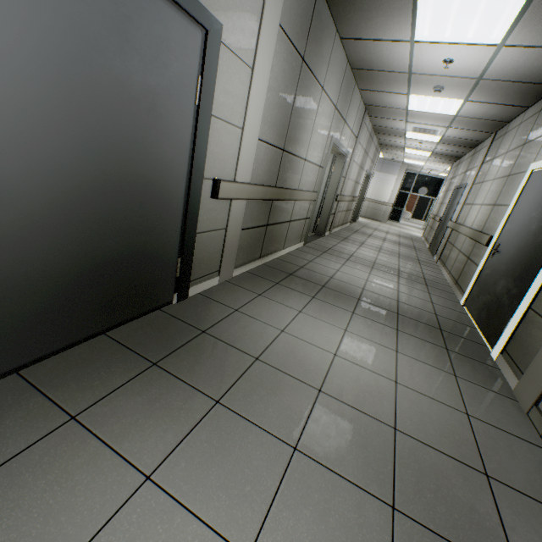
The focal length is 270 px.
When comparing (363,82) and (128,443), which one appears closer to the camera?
(128,443)

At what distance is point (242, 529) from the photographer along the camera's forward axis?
106 centimetres

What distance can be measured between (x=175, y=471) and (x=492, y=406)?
2.35 metres

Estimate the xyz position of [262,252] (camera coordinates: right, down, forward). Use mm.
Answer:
(-120, -272, 4055)

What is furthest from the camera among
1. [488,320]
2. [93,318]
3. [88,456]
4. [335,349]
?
[488,320]

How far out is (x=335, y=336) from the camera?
8.50ft

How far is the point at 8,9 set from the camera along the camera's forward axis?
1018 millimetres

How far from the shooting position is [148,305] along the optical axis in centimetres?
221

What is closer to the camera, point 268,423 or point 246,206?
point 268,423

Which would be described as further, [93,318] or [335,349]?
[335,349]

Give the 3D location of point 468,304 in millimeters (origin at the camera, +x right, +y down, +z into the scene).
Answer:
(3001, 508, 4113)

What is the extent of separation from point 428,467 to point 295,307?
1733 mm

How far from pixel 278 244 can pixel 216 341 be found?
8.70ft

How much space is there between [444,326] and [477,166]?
19.2 feet

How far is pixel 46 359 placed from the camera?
1610 mm

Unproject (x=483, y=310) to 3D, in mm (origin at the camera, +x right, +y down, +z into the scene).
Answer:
(2778, 514, 3535)

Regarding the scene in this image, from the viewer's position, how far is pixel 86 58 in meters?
1.28

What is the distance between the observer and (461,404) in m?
2.06

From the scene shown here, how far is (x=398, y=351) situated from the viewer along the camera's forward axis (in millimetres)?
2598

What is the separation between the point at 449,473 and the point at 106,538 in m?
1.66

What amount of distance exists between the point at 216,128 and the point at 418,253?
782cm

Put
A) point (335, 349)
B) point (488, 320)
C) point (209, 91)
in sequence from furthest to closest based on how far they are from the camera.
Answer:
point (488, 320) > point (335, 349) > point (209, 91)

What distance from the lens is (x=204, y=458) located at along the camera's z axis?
128 centimetres
